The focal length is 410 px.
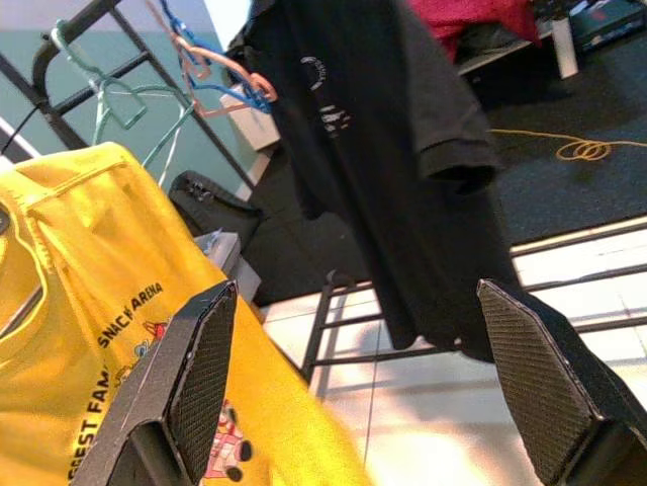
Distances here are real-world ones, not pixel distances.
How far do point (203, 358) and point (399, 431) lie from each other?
0.940 meters

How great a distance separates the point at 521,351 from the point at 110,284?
379 millimetres

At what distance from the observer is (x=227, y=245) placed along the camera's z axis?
1219mm

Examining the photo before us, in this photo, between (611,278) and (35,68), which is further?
(611,278)

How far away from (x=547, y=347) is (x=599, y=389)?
12 millimetres

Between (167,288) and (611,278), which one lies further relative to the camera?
(611,278)

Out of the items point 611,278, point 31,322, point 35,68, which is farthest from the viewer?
point 611,278

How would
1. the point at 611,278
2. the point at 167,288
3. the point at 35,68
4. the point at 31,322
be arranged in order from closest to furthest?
the point at 31,322 → the point at 167,288 → the point at 35,68 → the point at 611,278

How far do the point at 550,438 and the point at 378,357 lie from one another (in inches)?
39.67

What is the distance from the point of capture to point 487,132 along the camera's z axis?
1.146ft

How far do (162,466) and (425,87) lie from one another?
0.334m

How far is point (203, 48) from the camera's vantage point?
517mm

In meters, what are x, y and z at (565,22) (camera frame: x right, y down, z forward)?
(0.820, -0.726, 1.384)

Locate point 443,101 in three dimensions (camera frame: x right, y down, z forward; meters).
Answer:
(0.099, -0.112, 0.337)

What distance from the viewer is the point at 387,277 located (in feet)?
2.185

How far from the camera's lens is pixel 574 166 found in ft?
3.878

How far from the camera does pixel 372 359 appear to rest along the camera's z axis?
1053mm

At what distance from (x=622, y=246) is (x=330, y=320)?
0.770 meters

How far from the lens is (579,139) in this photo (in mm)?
1251

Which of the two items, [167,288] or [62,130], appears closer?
[167,288]

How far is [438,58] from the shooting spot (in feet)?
1.092

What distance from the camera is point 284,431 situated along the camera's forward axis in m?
0.476

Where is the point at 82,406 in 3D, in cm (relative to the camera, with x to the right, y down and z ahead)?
(-20.3, 14.2, 35.2)
